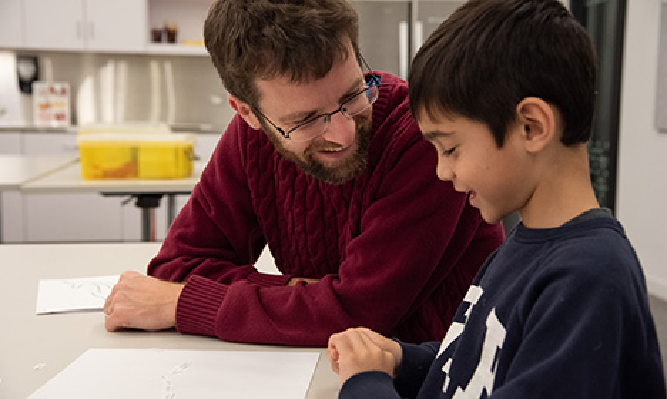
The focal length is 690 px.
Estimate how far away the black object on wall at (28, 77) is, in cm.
518.6
